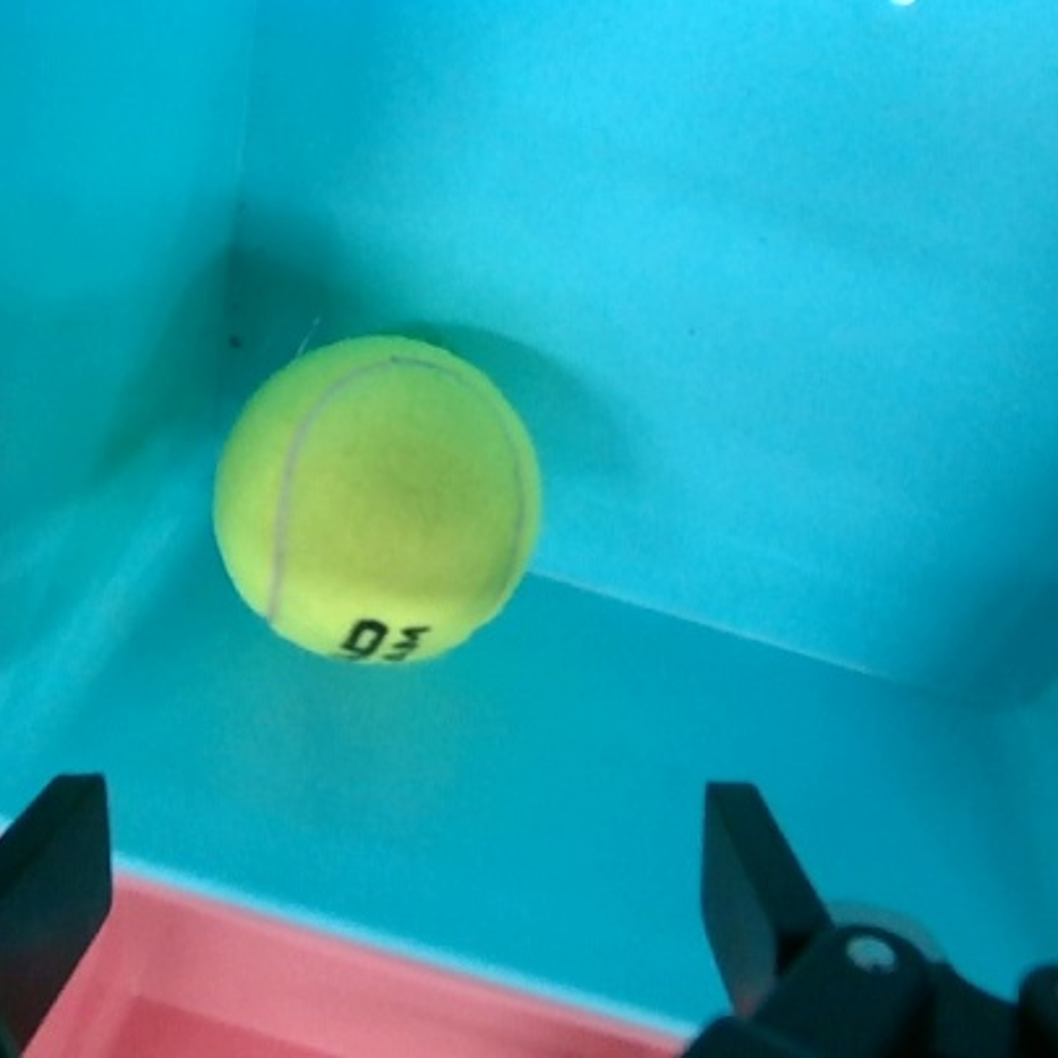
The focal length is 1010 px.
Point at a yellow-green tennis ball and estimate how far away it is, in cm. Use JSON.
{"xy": [382, 497], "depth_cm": 18.8}
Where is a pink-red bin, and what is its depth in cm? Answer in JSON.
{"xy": [293, 993], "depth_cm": 42.2}
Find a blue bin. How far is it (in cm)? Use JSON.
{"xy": [685, 144], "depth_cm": 18.8}
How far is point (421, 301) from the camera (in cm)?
21.7
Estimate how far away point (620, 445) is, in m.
0.23
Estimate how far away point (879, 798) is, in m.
0.23
